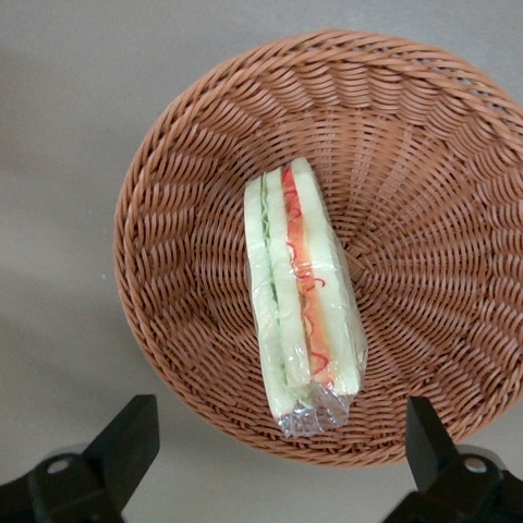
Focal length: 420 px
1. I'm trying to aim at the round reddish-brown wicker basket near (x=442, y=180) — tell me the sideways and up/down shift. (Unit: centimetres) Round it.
right: 10 cm, up: 9 cm
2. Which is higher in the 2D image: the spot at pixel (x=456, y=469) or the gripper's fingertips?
the gripper's fingertips
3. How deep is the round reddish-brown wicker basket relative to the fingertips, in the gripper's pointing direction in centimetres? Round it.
13 cm
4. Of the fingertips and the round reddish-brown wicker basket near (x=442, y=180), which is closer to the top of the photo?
the round reddish-brown wicker basket near (x=442, y=180)
